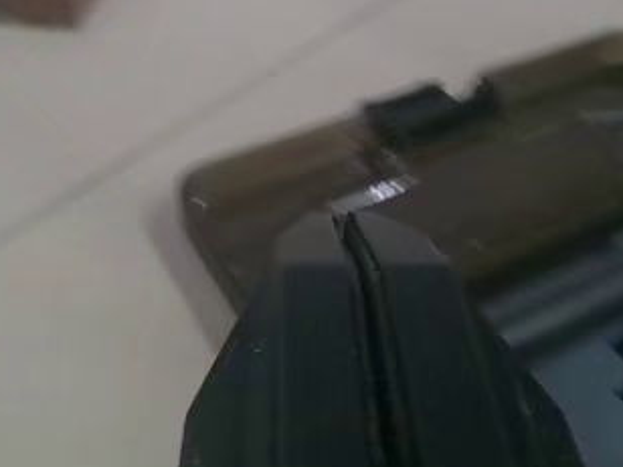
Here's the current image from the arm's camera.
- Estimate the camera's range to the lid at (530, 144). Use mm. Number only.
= 282
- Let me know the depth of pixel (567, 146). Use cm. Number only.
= 28
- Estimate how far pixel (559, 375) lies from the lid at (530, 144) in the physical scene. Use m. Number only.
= 0.10
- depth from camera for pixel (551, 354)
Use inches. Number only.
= 8
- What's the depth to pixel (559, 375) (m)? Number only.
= 0.20
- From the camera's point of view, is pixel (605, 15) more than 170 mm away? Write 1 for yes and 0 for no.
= 1
